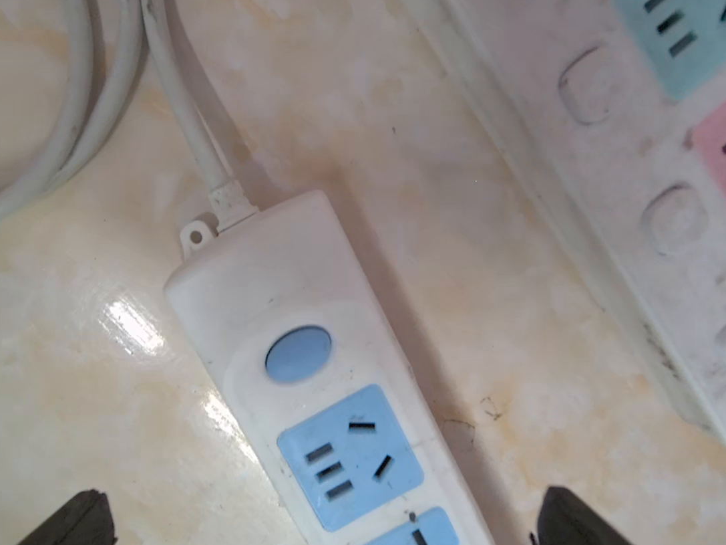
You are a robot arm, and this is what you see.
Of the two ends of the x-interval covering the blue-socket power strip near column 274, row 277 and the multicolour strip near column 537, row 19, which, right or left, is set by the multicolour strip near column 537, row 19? Right.
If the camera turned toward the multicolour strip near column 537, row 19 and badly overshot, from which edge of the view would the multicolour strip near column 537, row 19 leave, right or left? Left.
